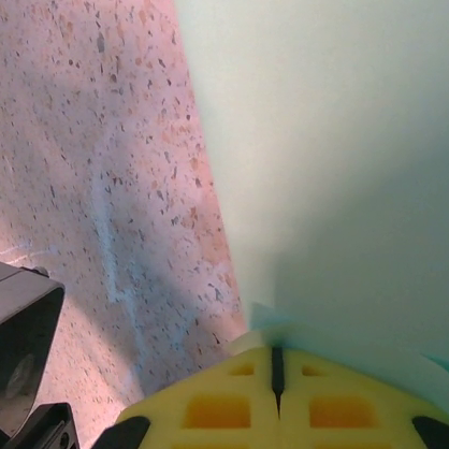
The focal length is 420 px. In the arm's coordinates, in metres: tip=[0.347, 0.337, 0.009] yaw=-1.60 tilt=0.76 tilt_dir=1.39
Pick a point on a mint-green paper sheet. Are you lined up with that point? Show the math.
Mint-green paper sheet: pixel (407, 111)
Going straight down, the gripper lands at: (286, 366)
Gap right in the image ≈ 0.024 m
Gap up in the image ≈ 0.059 m
Image right, in the arm's axes = (cos(yaw), sin(yaw)) = (cos(-1.60), sin(-1.60)) = (-0.029, -1.000)
Image up, in the arm's axes = (-sin(yaw), cos(yaw)) = (1.000, -0.029)
Move = gap right · image right + gap up · image up = 0.024 · (-0.029, -1.000) + 0.059 · (1.000, -0.029) = (0.058, -0.026) m
Goal = tip + move = (0.347, 0.337) + (0.058, -0.026) = (0.405, 0.311) m
Length of the move = √(0.058² + (-0.026)²) = 0.064 m
Lined up (within 0.02 m)? 0.064 ≥ 0.02, so no
